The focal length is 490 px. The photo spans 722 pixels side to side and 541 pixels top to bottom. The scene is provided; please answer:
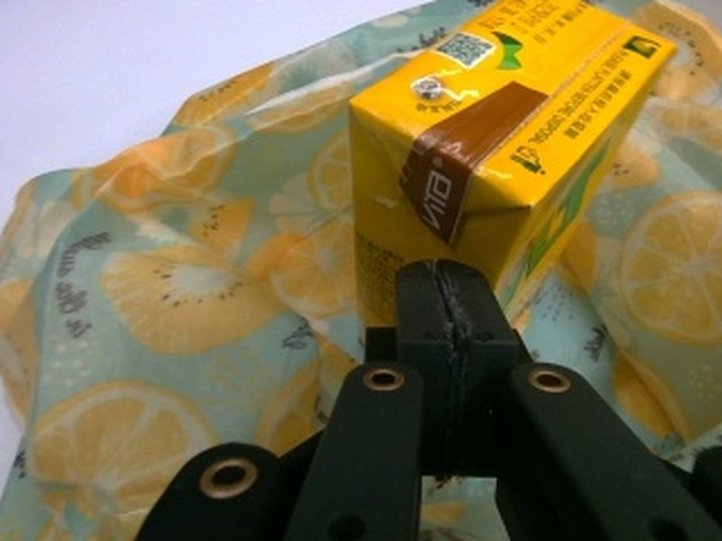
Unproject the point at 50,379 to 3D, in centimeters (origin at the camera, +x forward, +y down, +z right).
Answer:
(11.3, 2.4, -6.9)

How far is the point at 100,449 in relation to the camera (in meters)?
0.107

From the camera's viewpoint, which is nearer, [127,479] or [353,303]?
[127,479]

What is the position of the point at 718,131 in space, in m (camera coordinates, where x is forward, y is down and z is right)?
(0.151, -0.045, 0.116)

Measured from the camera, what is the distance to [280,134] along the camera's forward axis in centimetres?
15.1

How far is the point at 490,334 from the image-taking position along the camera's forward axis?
0.077 m

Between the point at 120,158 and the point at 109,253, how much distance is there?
35 millimetres

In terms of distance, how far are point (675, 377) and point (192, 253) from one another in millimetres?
153

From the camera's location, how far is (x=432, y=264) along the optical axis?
101 millimetres

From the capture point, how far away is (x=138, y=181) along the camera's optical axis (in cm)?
14.6

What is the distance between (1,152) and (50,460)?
184mm

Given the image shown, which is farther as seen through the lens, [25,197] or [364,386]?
[25,197]

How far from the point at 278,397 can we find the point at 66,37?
26.4 cm

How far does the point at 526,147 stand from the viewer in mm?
84

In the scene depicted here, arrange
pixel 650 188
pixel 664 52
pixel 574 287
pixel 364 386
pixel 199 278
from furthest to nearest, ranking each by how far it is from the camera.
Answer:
pixel 574 287 > pixel 650 188 > pixel 199 278 > pixel 664 52 > pixel 364 386

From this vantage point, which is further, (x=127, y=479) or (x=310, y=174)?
(x=310, y=174)

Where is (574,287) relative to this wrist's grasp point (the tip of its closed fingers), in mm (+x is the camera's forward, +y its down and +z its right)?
(73, -1, 66)

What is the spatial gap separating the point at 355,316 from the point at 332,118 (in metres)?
0.072

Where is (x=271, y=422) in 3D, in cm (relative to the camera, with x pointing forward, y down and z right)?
(11.3, 3.5, -2.0)

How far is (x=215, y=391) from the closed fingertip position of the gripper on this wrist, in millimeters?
54

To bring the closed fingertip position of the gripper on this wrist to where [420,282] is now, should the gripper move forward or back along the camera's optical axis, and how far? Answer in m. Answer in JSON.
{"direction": "back", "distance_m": 0.019}

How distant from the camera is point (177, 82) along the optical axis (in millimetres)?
257

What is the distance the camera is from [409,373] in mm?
72

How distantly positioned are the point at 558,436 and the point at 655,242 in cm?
12.3

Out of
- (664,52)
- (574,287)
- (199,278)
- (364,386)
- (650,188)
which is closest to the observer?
(364,386)

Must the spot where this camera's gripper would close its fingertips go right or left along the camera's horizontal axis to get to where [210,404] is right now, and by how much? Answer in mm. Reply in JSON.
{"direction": "left", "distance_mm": 51}

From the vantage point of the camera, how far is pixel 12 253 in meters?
0.143
